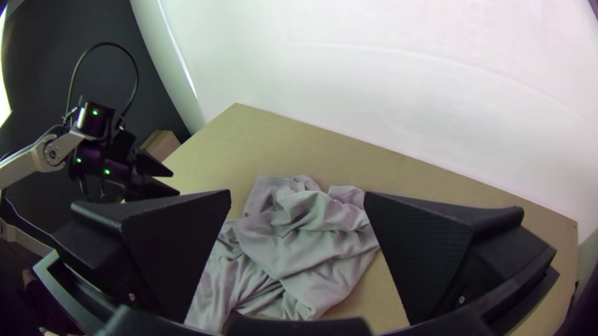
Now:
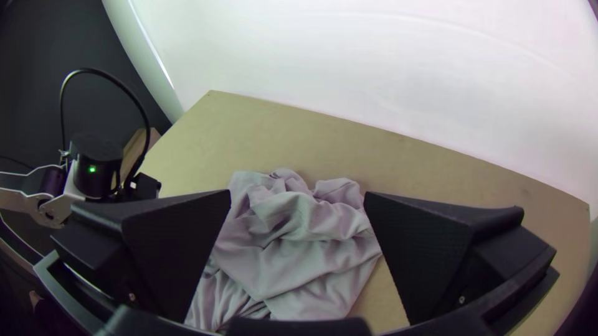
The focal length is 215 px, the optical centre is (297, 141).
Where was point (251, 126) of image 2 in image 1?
[273, 138]
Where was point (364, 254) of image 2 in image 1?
[365, 246]
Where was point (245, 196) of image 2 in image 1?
[268, 195]
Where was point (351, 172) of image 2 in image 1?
[358, 182]
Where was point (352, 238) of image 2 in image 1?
[356, 231]
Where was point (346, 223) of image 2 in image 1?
[352, 218]
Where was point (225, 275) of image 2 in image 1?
[248, 258]
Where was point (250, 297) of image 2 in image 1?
[268, 276]
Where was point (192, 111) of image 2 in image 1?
[216, 120]
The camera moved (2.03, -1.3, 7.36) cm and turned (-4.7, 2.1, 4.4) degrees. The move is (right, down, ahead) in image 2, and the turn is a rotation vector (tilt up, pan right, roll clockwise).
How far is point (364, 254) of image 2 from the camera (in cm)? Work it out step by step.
Same point in image 1: (365, 246)
Lens distortion: too large to triangulate
Depth by eye ≈ 23.0 cm
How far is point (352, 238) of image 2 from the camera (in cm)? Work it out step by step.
Same point in image 1: (356, 231)
Lens distortion: too large to triangulate
Depth by eye ≈ 24.0 cm
